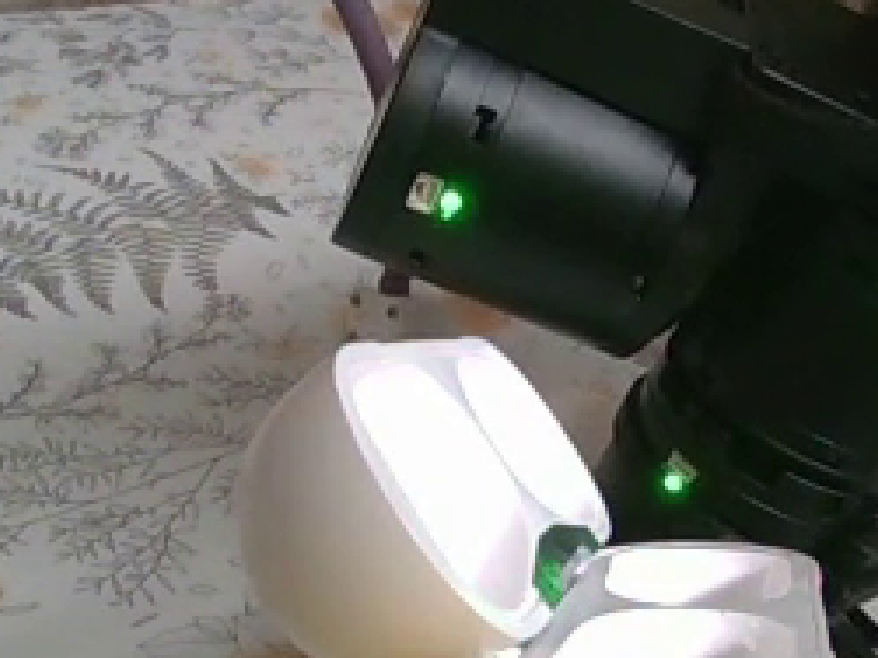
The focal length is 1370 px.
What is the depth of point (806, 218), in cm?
24.4
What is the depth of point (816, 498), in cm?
26.3
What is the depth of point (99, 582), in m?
0.38
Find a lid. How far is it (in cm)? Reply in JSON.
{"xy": [421, 505], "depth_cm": 7.8}
